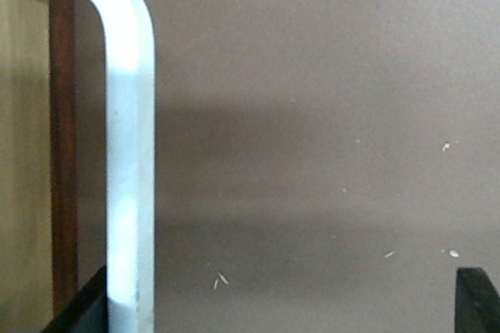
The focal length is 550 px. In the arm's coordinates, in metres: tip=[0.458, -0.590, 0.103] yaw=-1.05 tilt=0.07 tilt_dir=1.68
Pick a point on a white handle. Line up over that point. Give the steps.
White handle: at (121, 6)
Where the gripper would land: (324, 205)
Error right in the image ≈ -0.033 m
Error up in the image ≈ 0.086 m
Image right, in the arm's axes = (cos(yaw), sin(yaw)) = (cos(-1.05), sin(-1.05)) = (0.498, -0.867)
Image up, in the arm's axes = (-sin(yaw), cos(yaw)) = (0.867, 0.498)
Move = error right × image right + error up × image up = -0.033 × (0.498, -0.867) + 0.086 × (0.867, 0.498) = (0.058, 0.071) m
New position = tip + move = (0.458, -0.590) + (0.058, 0.071) = (0.516, -0.519) m
Length of the move = √(0.058² + 0.071²) = 0.092 m
Lined up before the move (within 0.02 m)? 0.092 ≥ 0.02, so no
